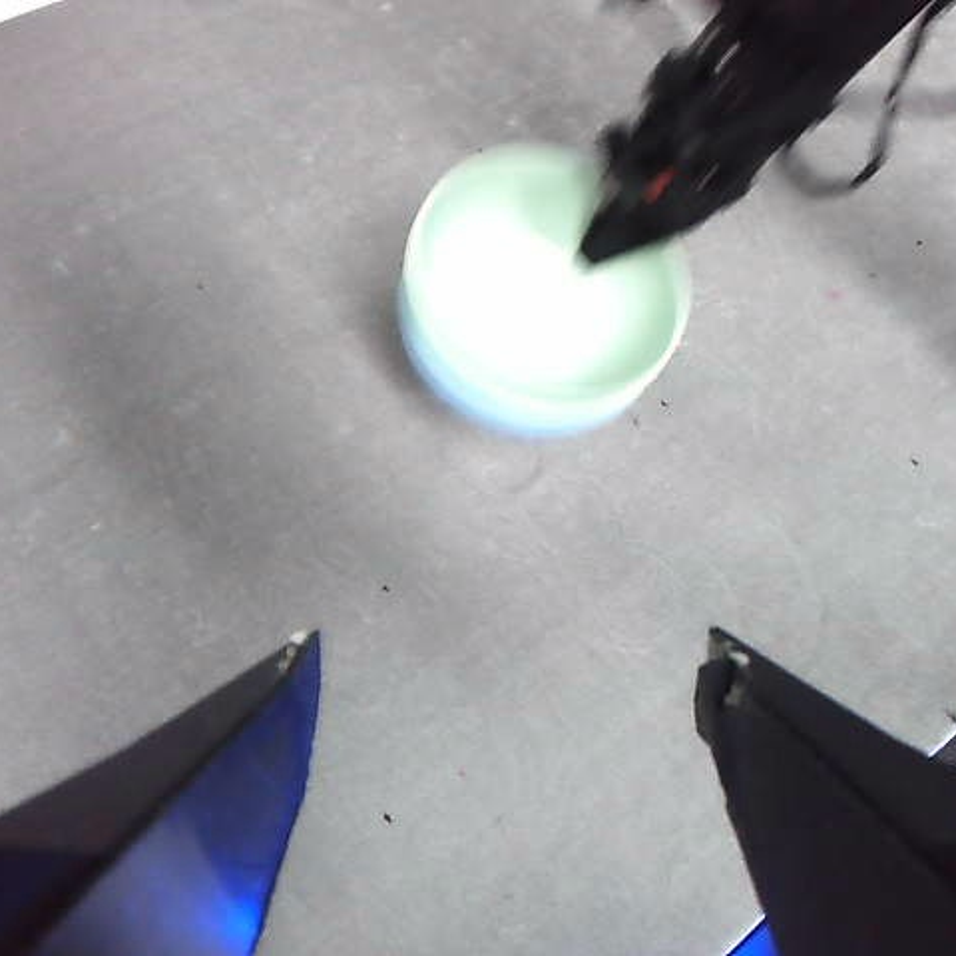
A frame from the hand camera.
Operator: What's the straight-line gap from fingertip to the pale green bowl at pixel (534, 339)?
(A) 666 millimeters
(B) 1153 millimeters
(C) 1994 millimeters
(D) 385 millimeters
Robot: D
